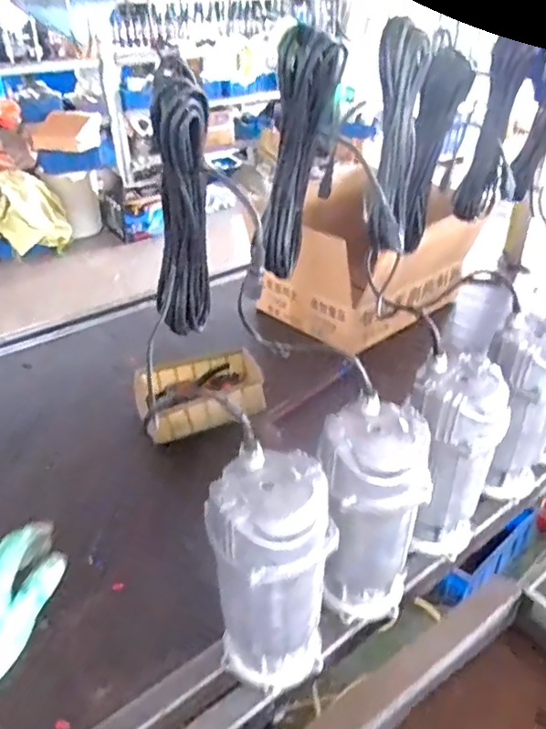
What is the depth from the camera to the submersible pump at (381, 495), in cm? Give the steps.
Edge pixels: (364, 394), (375, 621)
Physical size across the view ≈ 29.4 cm
Apparent size = √((375 − 364)² + (621 − 394)²) = 227 px
Focal length ≈ 570 px
Depth = focal length × physical size / apparent size = 570 × 29.4 / 227 = 73.8 cm
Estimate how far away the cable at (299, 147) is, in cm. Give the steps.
Edge pixels: (308, 25), (286, 279)
Physical size across the view ≈ 37.6 cm
Apparent size = √((308 − 286)² + (279 − 25)²) = 255 px
Depth = focal length × physical size / apparent size = 570 × 37.6 / 255 = 84.0 cm
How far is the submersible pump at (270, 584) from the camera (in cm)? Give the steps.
Edge pixels: (257, 447), (294, 686)
Physical size across the view ≈ 28.6 cm
Apparent size = √((294 − 257)² + (686 − 447)²) = 242 px
Depth = focal length × physical size / apparent size = 570 × 28.6 / 242 = 67.4 cm
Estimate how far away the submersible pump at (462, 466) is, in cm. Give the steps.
Edge pixels: (460, 352), (458, 553)
Physical size across the view ≈ 29.1 cm
Apparent size = √((460 − 458)² + (553 − 352)²) = 201 px
Depth = focal length × physical size / apparent size = 570 × 29.1 / 201 = 82.5 cm
